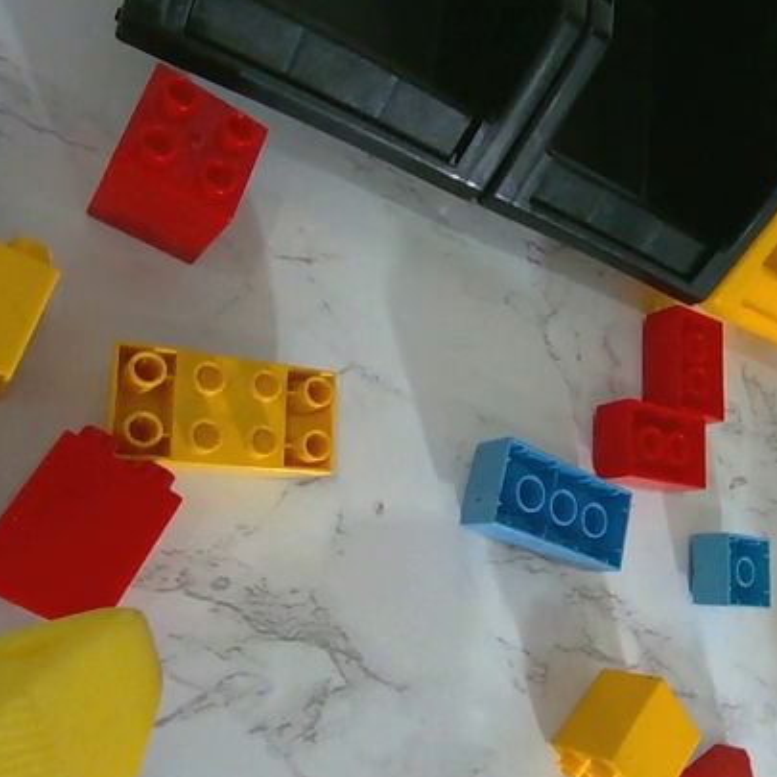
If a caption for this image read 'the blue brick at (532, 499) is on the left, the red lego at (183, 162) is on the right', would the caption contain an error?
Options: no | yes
yes
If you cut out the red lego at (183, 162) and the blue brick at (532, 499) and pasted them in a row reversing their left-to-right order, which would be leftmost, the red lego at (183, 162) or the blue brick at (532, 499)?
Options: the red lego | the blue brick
the blue brick
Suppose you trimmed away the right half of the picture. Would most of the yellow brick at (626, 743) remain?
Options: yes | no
no
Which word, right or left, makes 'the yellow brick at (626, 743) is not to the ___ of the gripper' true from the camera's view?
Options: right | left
left
